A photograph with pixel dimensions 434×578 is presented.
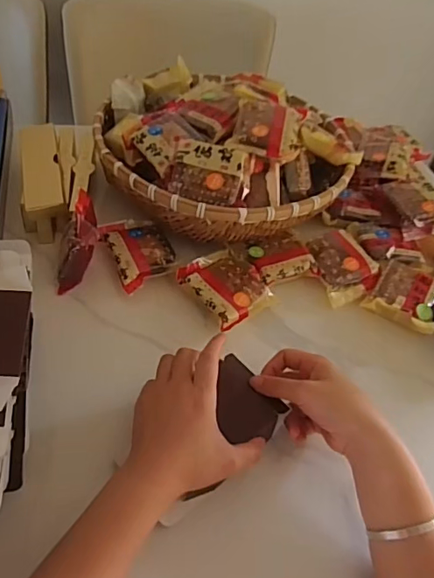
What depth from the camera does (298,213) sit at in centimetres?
61.4

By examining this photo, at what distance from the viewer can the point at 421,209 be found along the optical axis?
0.711m

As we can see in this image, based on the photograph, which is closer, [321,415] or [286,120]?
[321,415]

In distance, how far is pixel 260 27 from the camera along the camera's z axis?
1037 millimetres

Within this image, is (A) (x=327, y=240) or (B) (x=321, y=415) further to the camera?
(A) (x=327, y=240)

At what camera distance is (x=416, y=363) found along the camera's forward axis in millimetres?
608

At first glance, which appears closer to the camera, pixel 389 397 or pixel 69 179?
pixel 389 397

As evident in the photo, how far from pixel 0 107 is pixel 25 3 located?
0.349 meters

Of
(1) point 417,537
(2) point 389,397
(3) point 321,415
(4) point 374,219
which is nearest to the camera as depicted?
(1) point 417,537

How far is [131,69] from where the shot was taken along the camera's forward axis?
1.002 m

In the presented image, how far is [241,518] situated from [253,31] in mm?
939

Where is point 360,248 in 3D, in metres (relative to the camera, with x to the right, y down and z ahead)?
(0.186, -0.054, 0.675)

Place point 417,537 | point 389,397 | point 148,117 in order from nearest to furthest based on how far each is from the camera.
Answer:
point 417,537 → point 389,397 → point 148,117

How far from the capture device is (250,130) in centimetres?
61.8

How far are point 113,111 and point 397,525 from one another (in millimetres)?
598

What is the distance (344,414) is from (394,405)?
15.5cm

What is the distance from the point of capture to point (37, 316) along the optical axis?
1.905 ft

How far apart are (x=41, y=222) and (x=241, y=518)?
418 millimetres

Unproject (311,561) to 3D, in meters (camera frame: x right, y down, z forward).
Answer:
(0.084, 0.251, 0.466)

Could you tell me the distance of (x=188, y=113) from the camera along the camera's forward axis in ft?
2.168

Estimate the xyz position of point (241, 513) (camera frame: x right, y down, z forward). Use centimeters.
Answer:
(2.2, 21.5, 47.8)

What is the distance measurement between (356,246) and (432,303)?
0.116 m

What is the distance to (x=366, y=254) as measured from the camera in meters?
0.670
